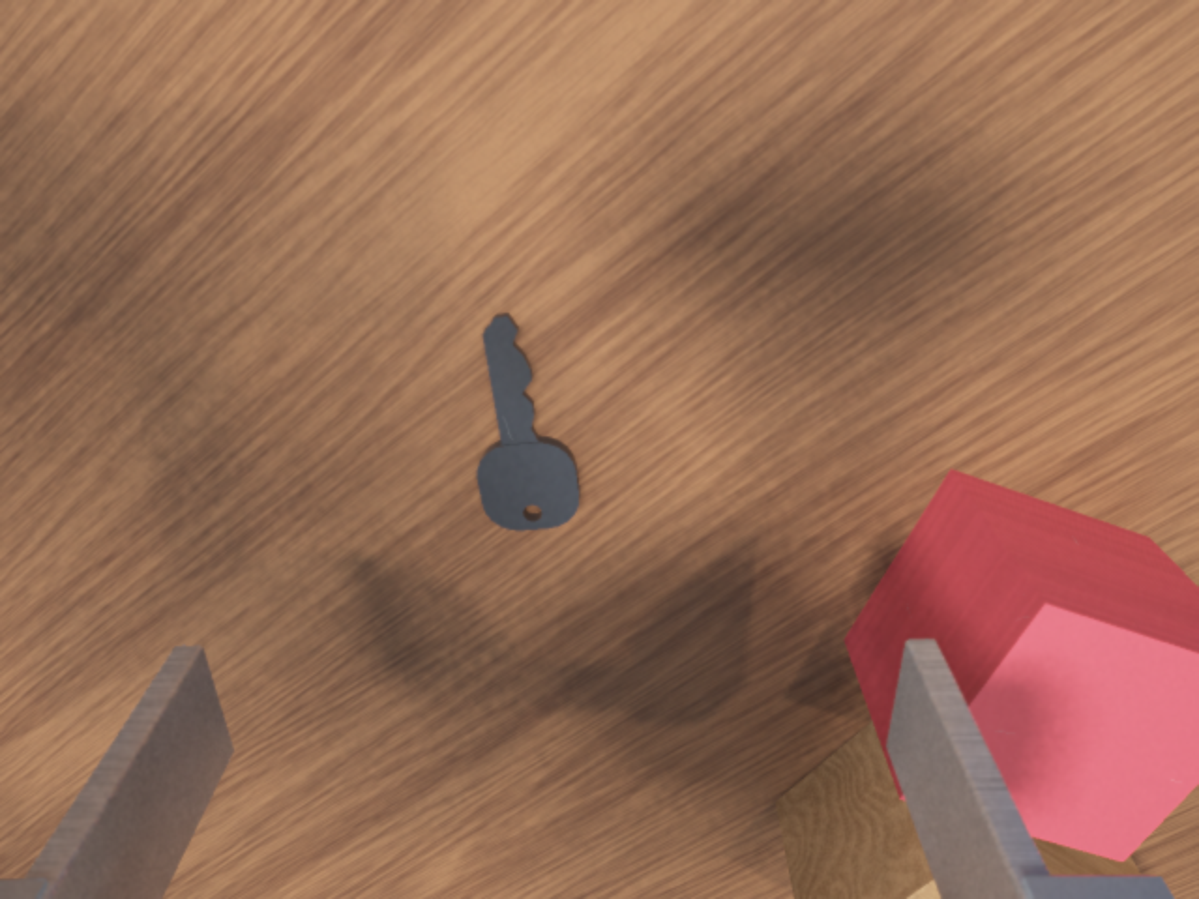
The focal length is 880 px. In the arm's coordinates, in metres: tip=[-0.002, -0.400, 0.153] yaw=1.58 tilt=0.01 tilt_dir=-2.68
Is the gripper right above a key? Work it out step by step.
Key: at (519, 448)
Going straight down, the gripper lands at: (571, 512)
Offset right in the image ~ -0.010 m
Offset up in the image ~ 0.015 m
Image right, in the arm's axes = (cos(yaw), sin(yaw)) = (cos(1.58), sin(1.58)) = (-0.009, 1.000)
Image up, in the arm's axes = (-sin(yaw), cos(yaw)) = (-1.000, -0.009)
Move = offset right * image right + offset up * image up = -0.010 * (-0.009, 1.000) + 0.015 * (-1.000, -0.009) = (-0.015, -0.010) m
New position = tip + move = (-0.002, -0.400) + (-0.015, -0.010) = (-0.017, -0.410) m
Distance to move = sqrt((-0.015)**2 + (-0.010)**2) = 0.018 m
Lined up (within 0.02 m)? 0.018 < 0.02, so yes
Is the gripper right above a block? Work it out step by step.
Block: at (1048, 656)
Going straight down, the gripper lands at: (571, 512)
Offset right in the image ~ 0.081 m
Offset up in the image ~ -0.003 m
Image right, in the arm's axes = (cos(yaw), sin(yaw)) = (cos(1.58), sin(1.58)) = (-0.009, 1.000)
Image up, in the arm's axes = (-sin(yaw), cos(yaw)) = (-1.000, -0.009)
Move = offset right * image right + offset up * image up = 0.081 * (-0.009, 1.000) + (-0.003) * (-1.000, -0.009) = (0.002, 0.081) m
New position = tip + move = (-0.002, -0.400) + (0.002, 0.081) = (0.000, -0.319) m
Distance to move = sqrt(0.002**2 + 0.081**2) = 0.081 m
Lined up (within 0.02 m)? 0.081 >= 0.02, so no
